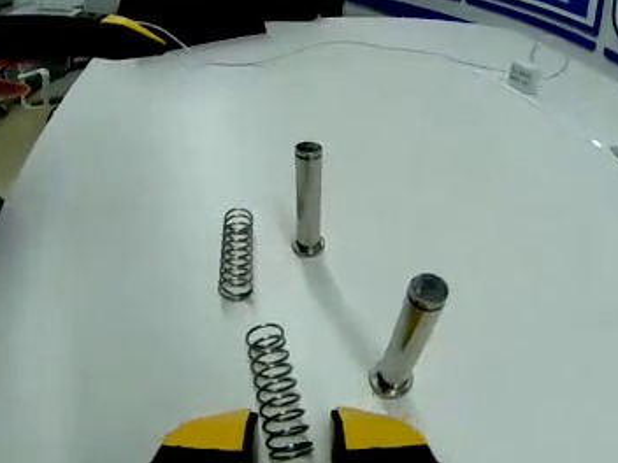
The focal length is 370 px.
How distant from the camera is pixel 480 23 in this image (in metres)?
2.26

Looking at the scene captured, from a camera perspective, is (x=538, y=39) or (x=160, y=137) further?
(x=538, y=39)

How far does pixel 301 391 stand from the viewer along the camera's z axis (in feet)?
0.43

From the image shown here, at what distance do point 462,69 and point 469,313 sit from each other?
43.0 cm

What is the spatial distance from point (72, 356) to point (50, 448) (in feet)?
0.15

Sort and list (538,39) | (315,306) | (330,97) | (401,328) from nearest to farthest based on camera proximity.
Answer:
(401,328)
(315,306)
(330,97)
(538,39)

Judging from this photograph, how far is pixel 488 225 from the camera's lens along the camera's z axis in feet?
0.67

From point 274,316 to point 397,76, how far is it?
0.36 meters

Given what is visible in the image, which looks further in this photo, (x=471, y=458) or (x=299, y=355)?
(x=299, y=355)

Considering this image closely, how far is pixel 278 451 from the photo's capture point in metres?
0.11

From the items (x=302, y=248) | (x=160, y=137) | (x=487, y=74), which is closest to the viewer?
(x=302, y=248)

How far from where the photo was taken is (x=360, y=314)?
159mm

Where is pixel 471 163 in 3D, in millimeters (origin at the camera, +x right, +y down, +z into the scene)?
(123, -51, 259)

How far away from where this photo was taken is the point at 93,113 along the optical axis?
35.3 centimetres

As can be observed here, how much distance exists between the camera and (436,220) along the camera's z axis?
0.683ft

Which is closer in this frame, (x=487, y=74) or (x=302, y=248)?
(x=302, y=248)

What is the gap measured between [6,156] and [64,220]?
8.812 ft

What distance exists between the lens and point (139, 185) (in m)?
0.24

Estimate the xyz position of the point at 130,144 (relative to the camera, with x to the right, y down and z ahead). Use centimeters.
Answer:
(-15.1, -7.5, 28.4)

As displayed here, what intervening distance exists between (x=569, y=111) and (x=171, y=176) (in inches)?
18.64

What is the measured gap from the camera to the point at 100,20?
174 mm

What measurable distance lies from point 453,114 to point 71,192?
1.120 feet

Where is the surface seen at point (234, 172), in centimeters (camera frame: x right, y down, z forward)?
(-5.0, -4.0, 24.5)
